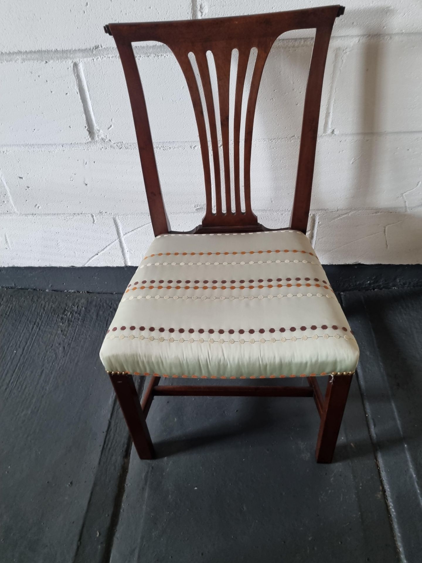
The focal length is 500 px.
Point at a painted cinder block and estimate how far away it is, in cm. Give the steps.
Location: (179, 103)
Endpoints: (91, 100), (328, 91)
Apparent size = √((328 - 91)² + (100 - 91)²) = 237 px
Actual size ≈ 59.8 cm
Distance from the camera = focal length × actual size / apparent size = 500 × 59.8 / 237 = 126.2 cm
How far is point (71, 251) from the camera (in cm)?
167.2
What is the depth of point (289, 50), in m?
1.18
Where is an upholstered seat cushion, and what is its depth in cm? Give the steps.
Location: (231, 311)
Endpoints: (116, 313), (341, 311)
Apparent size = √((341 - 116)² + (313 - 311)²) = 225 px
Actual size ≈ 44.9 cm
Distance from the camera = focal length × actual size / apparent size = 500 × 44.9 / 225 = 99.8 cm
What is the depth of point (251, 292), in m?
1.04
